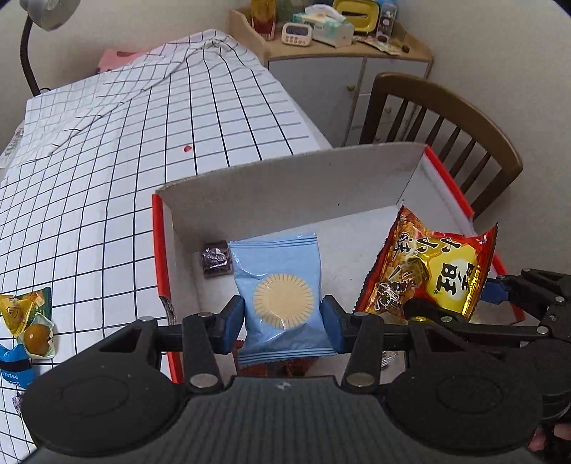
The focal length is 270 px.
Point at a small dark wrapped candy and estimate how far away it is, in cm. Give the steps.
Position in the image: (215, 259)
Edges: (213, 243), (219, 276)
Apparent span = √((219 - 213)² + (276 - 243)²) = 34 px
True span ≈ 3.5 cm
Distance = focal length × true span / apparent span = 270 × 3.5 / 34 = 27.8 cm
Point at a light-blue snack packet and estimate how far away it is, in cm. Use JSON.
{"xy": [282, 296], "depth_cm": 14.6}
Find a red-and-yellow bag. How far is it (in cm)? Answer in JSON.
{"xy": [432, 274], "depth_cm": 15.3}
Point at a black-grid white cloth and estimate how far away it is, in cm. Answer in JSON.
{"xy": [142, 142], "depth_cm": 39.2}
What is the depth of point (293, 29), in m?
0.535
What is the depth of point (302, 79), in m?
0.603
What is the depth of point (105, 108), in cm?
45.2
